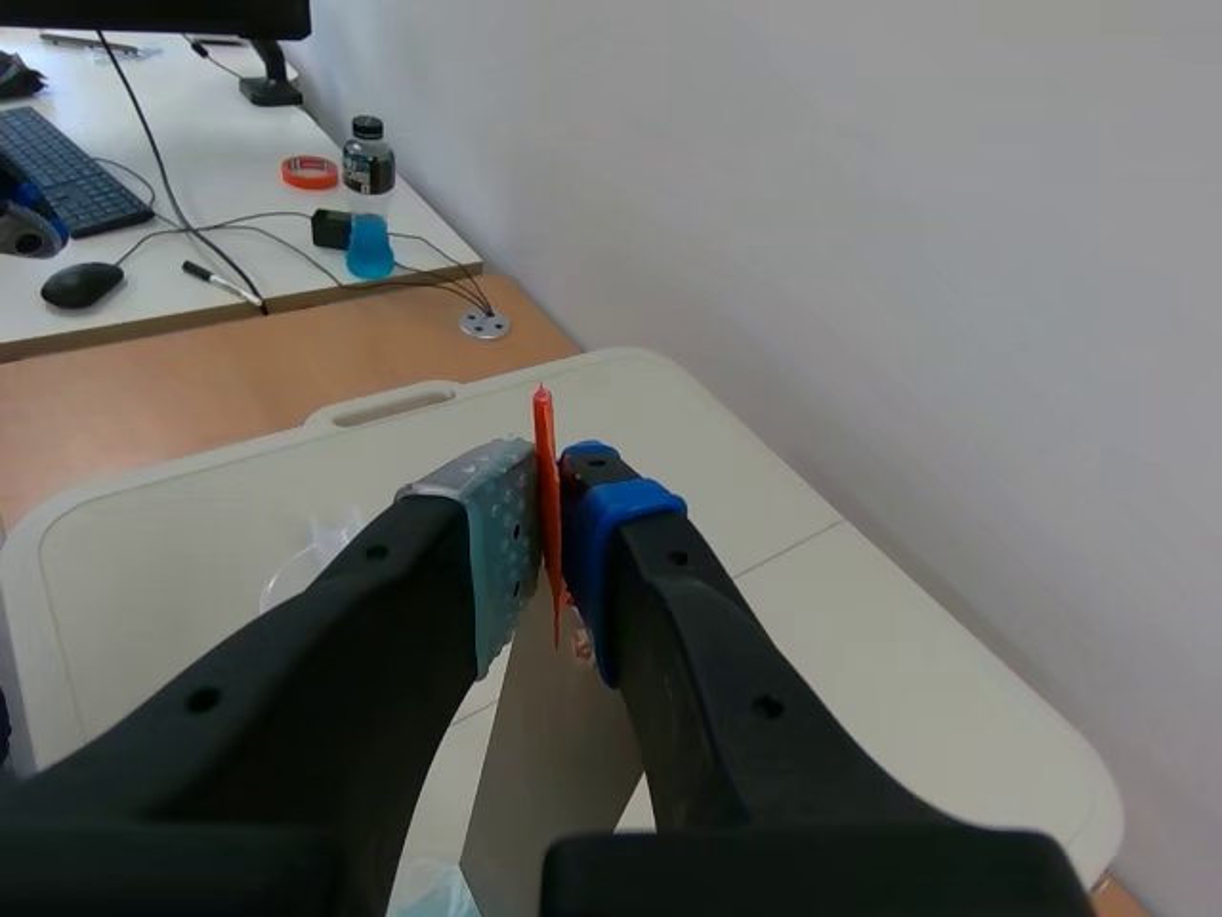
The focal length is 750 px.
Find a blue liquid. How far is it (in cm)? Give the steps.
Pixel: (371, 258)
Edge pixels: (370, 214), (370, 277)
Apparent size = 277 − 214 = 63 px
Actual size ≈ 8.9 cm
Depth = focal length × actual size ÷ apparent size = 750 × 8.9 ÷ 63 = 106.0 cm
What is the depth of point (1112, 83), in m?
0.502
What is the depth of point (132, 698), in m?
0.406
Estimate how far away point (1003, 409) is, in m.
0.633
